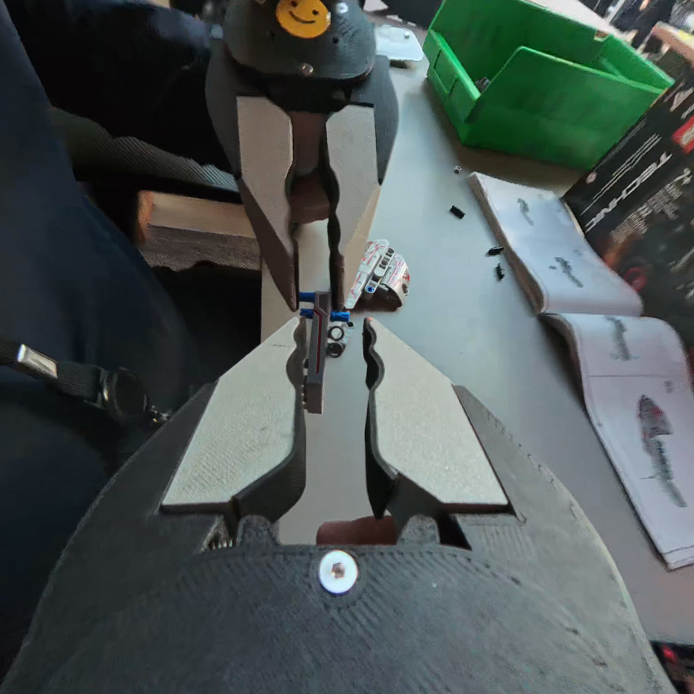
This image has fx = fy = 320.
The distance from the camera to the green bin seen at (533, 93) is 0.377 metres.
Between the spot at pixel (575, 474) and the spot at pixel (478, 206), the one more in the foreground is the spot at pixel (575, 474).
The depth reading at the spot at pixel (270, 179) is 0.147 metres.
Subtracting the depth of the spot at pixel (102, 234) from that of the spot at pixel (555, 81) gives 0.185 metres.
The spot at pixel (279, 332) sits 0.120 metres from the camera.
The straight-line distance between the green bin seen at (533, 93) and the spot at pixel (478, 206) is 0.150 metres.
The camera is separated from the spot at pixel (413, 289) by 0.268 metres.
